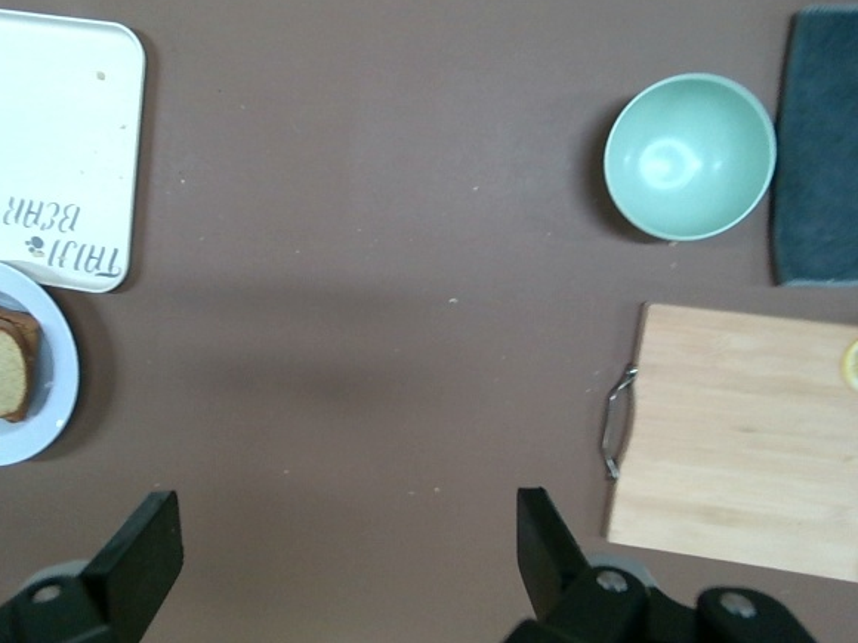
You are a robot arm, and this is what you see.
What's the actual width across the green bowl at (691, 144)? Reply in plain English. About 0.132 metres, judging by the image.
